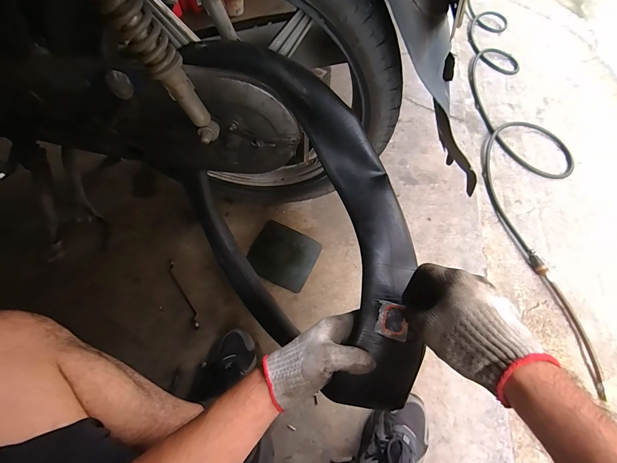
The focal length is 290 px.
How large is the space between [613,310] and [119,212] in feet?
4.563

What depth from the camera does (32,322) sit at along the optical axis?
319mm

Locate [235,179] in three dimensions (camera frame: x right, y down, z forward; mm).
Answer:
(-186, -133, 741)

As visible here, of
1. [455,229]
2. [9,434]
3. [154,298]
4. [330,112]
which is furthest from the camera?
[455,229]

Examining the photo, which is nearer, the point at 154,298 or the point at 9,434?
the point at 9,434

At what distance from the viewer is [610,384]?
2.357ft

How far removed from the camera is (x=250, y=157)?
549 mm

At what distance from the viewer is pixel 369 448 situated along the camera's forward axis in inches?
20.66

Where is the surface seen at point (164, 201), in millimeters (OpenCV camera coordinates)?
(-413, -86, 828)

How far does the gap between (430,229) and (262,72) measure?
615 mm

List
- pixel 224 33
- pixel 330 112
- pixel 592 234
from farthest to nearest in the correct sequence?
pixel 592 234 > pixel 224 33 > pixel 330 112

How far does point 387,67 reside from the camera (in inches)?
16.73

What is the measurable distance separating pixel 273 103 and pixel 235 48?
0.088m

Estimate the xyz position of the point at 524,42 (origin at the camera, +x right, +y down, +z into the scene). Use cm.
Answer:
(109.6, -96.0, 146.4)

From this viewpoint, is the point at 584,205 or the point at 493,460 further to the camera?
the point at 584,205

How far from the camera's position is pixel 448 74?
0.400 meters

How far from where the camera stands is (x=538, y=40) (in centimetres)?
151.4

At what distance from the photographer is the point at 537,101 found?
3.927 feet

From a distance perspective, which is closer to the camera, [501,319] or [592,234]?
[501,319]

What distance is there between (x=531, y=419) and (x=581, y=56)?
7.343 ft

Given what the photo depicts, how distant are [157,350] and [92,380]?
33.8 centimetres

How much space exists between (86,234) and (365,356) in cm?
76.5

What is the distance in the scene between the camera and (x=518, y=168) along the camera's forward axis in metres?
0.988
